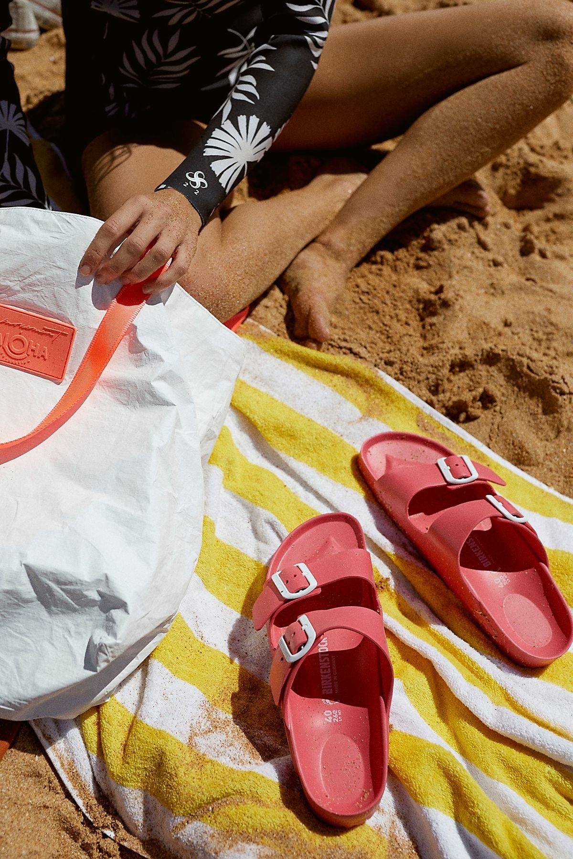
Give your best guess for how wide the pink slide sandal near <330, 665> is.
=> Looks like 95mm.
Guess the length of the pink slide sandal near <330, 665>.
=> Best guess, 245mm.
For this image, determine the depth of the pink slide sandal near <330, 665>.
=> 622mm or so.
